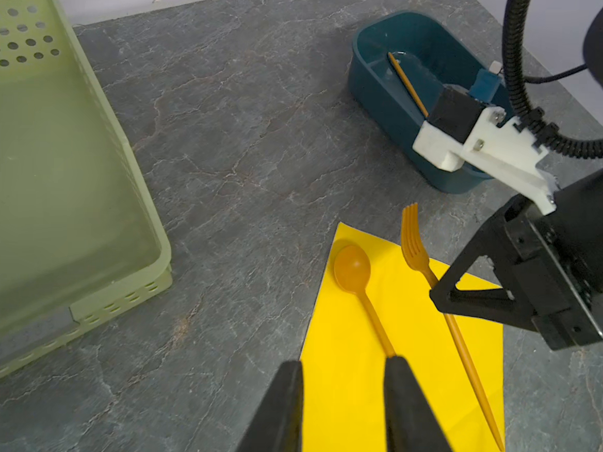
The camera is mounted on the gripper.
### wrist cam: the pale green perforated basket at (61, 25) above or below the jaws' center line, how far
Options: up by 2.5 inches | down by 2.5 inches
up by 2.5 inches

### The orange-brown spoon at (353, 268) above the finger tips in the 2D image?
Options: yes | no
yes

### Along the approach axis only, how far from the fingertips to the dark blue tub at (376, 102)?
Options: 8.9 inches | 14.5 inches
14.5 inches

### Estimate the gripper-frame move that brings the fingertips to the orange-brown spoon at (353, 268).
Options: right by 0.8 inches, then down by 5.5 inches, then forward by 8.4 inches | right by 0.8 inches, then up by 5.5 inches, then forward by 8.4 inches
right by 0.8 inches, then down by 5.5 inches, then forward by 8.4 inches

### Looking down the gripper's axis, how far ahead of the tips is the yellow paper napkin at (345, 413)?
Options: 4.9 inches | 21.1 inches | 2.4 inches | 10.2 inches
4.9 inches

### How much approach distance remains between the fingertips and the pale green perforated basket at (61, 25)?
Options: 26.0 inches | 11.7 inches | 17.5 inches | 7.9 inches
11.7 inches

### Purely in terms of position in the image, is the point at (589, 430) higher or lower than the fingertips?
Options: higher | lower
lower

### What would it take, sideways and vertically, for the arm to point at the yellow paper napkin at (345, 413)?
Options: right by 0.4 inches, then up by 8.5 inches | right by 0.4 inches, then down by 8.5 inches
right by 0.4 inches, then down by 8.5 inches

